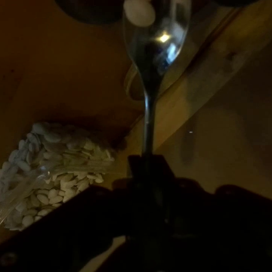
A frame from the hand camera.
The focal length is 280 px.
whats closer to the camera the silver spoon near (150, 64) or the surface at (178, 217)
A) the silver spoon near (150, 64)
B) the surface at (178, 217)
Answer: B
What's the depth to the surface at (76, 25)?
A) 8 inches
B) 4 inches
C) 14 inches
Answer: A
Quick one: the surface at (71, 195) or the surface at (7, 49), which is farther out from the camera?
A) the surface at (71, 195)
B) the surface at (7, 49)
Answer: A
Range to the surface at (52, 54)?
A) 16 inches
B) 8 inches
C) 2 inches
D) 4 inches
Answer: B
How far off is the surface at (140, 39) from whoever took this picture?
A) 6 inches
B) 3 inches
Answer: A
